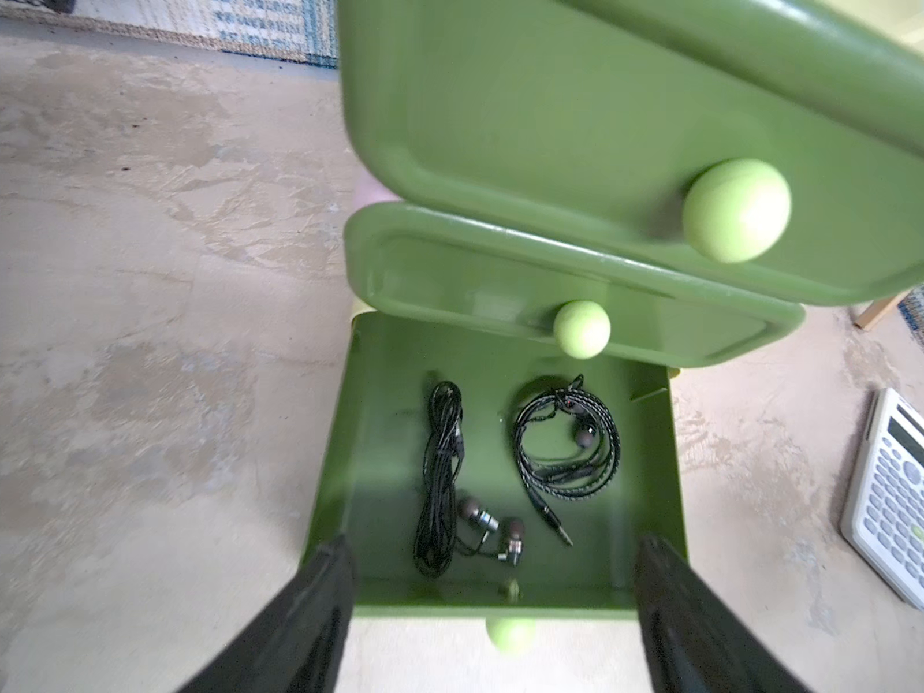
When the bottom drawer at <388, 458> is the comparison point, does the round green knob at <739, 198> sit farther from the camera or closer to it? Answer in JSON. -> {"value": "closer"}
The calculator is the destination. Which way should the bottom drawer at <388, 458> be pushed: left or right? Answer in JSON. -> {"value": "right"}
Are the fingers to the left of the round green knob? Answer in JSON. -> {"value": true}
Going by the picture alone, is the calculator up or down from the round green knob? One word. Answer in JSON. -> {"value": "down"}
Relative to where the round green knob is, is the calculator closer to the lens or farther from it? Answer in JSON. -> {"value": "farther"}
